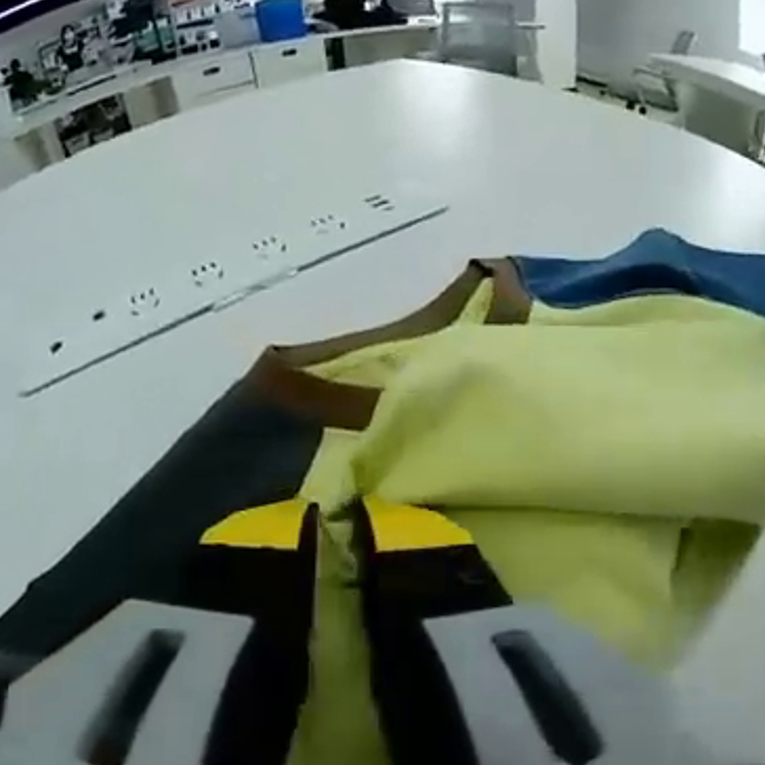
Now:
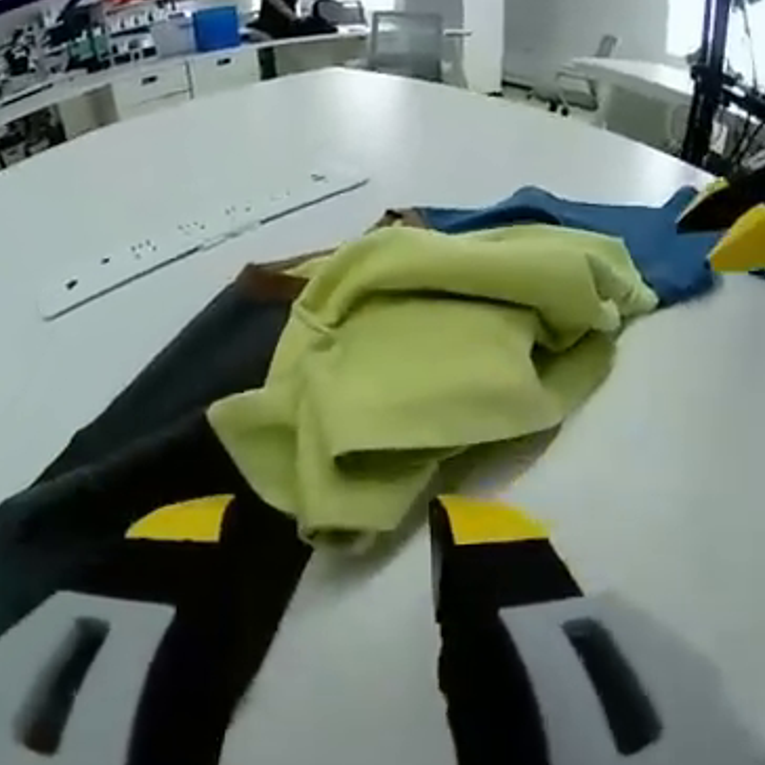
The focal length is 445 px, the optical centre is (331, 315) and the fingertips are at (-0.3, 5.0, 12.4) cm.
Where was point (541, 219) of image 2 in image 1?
[674, 285]
